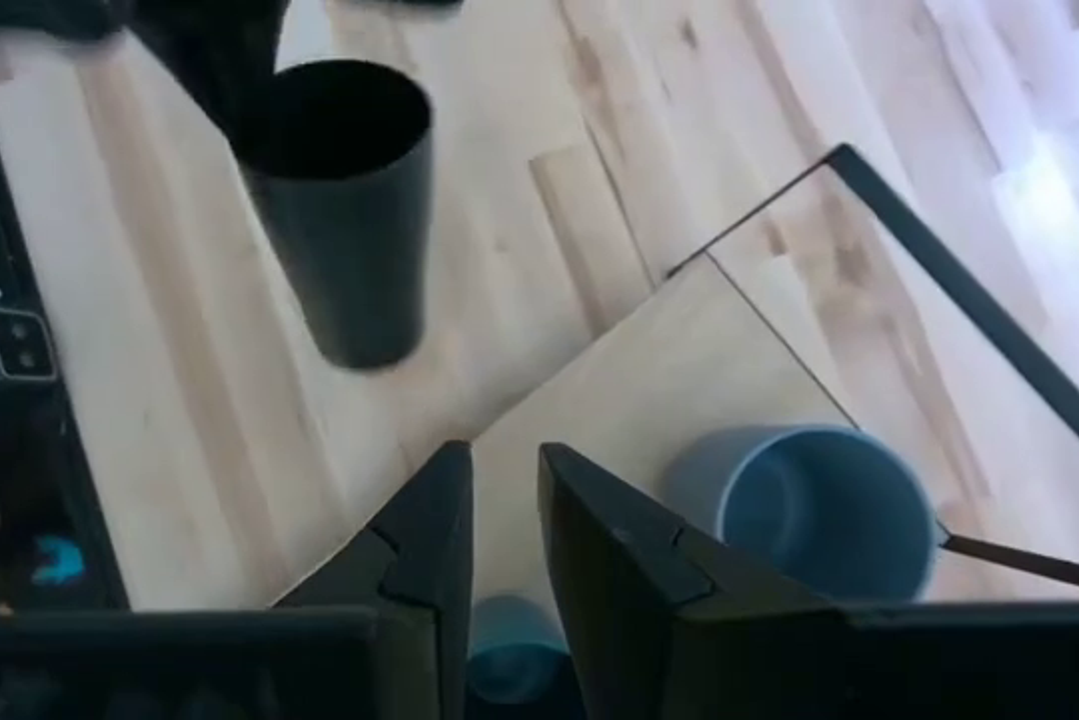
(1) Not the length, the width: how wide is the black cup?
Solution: I'd estimate 6.4 centimetres.
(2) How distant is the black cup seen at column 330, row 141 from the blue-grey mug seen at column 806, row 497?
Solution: The distance is about 28.2 centimetres.
